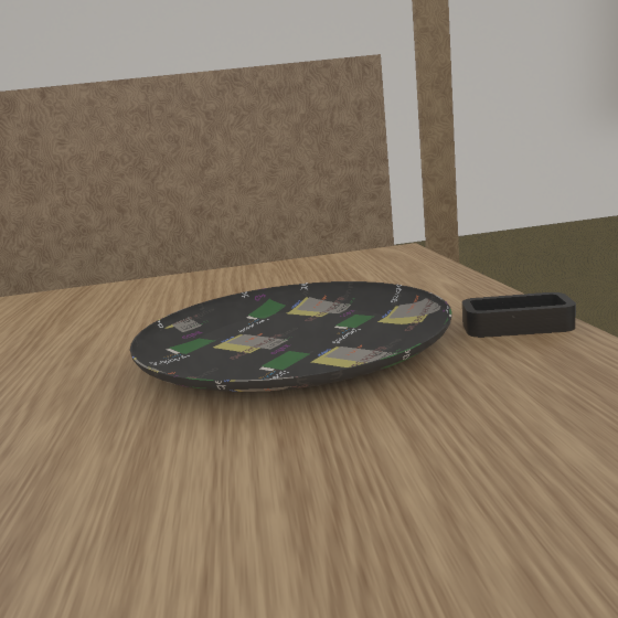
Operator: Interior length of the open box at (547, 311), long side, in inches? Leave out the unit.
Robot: 2.4
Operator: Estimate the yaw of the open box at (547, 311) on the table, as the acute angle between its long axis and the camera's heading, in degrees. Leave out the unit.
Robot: 82
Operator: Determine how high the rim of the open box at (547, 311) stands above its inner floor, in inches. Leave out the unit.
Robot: 0.5
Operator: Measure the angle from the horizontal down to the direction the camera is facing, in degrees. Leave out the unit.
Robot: 15
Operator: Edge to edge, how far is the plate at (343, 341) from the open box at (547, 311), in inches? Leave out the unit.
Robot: 0.4
